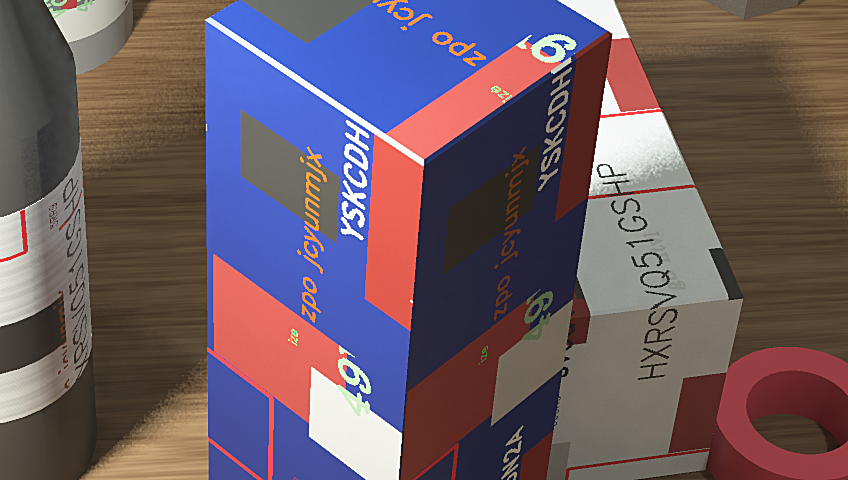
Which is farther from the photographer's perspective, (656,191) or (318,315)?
(656,191)

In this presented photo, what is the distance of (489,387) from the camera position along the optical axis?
566 mm

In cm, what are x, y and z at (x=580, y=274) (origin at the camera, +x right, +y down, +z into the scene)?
(4.2, 0.9, 63.7)

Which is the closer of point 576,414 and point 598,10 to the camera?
point 576,414

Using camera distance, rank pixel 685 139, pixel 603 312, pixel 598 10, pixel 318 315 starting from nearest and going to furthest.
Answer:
pixel 318 315 < pixel 603 312 < pixel 598 10 < pixel 685 139

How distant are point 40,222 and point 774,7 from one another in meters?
0.341

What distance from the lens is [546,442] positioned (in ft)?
2.005

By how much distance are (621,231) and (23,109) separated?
0.174 m

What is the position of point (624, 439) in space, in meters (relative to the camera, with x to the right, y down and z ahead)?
(0.057, 0.056, 0.668)

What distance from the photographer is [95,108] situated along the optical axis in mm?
783

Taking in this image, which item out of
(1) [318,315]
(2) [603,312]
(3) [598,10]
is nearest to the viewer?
(1) [318,315]

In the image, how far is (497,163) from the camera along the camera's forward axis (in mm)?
508

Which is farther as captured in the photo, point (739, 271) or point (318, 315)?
point (739, 271)

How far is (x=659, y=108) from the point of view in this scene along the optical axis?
68.7 centimetres

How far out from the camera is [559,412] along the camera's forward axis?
65.3 cm

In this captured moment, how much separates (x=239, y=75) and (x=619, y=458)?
0.211m

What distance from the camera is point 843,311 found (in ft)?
2.417

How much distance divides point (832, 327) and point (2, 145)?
0.286 meters

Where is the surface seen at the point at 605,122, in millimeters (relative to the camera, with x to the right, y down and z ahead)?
(52, -34, 681)

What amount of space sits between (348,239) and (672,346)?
155mm

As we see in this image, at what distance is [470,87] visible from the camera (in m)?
0.500

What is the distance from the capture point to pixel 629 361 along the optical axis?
64.4 cm

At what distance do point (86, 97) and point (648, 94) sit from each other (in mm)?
202
